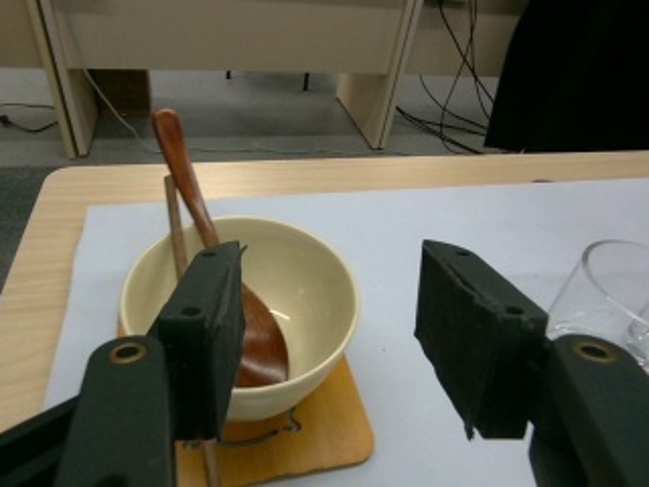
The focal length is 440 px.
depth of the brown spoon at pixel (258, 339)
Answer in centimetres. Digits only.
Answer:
23.7
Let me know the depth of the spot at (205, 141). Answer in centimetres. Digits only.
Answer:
180.1
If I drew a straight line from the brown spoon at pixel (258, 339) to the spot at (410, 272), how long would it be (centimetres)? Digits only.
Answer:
16.1
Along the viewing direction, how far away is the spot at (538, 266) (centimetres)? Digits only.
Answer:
38.4
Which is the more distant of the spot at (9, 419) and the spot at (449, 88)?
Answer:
spot at (449, 88)
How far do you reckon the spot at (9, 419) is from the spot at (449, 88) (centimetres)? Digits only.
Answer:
265.0
